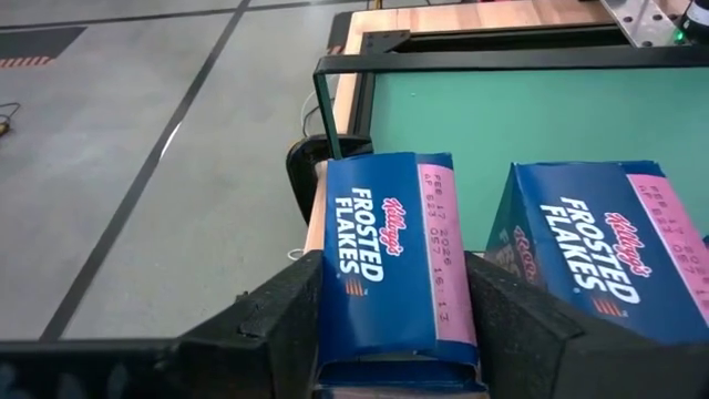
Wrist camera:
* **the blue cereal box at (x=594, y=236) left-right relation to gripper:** right
